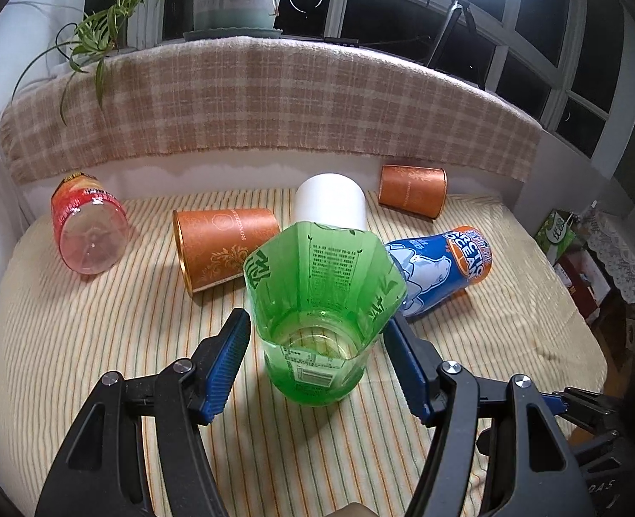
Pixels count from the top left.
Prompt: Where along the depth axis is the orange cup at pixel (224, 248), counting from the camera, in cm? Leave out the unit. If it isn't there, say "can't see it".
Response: 19

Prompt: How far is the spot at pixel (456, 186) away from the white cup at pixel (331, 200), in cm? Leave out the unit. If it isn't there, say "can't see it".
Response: 30

